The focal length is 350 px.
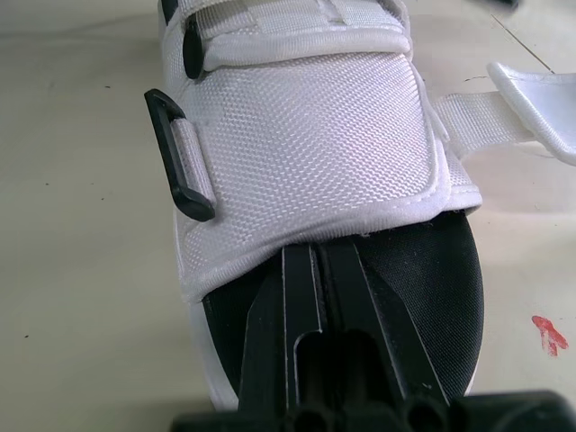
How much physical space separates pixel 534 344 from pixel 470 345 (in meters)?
0.039

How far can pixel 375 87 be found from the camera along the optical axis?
3.68 inches

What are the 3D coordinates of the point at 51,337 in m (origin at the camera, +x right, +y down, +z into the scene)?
(-0.065, 0.033, 0.095)

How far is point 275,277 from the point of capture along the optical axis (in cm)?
7.3

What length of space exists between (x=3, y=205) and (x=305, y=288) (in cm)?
11.5

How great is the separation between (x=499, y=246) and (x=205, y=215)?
11.5 centimetres

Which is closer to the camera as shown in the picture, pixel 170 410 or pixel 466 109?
pixel 170 410

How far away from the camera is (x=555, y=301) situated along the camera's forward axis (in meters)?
0.124

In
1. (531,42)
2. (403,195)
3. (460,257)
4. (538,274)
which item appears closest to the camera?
(403,195)

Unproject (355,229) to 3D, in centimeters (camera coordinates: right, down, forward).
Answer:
(1.5, 0.3, 8.0)

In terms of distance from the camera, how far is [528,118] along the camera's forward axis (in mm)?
113

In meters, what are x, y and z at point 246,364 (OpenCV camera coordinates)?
(-0.007, 0.024, 0.058)

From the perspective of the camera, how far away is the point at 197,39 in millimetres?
95

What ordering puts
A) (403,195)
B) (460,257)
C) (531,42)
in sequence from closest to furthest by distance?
(403,195)
(460,257)
(531,42)

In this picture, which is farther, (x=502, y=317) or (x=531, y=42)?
(x=531, y=42)

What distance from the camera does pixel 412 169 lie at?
0.084 metres

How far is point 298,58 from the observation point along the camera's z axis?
0.093m

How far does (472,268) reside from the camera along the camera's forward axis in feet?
0.326

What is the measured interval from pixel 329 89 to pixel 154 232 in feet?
0.245

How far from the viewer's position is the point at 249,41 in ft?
0.301

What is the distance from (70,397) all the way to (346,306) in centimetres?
7.6

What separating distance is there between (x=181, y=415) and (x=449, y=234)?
0.088m
